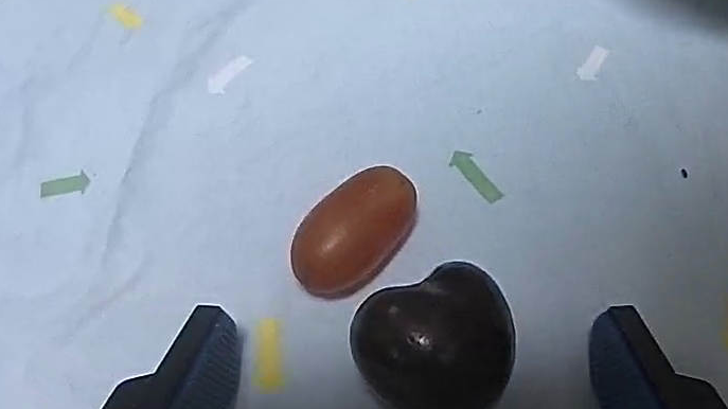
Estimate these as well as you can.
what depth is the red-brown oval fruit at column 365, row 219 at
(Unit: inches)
5.0 inches
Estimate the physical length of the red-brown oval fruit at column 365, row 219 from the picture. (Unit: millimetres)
31 millimetres
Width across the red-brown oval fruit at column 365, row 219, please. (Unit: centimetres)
1.8 centimetres
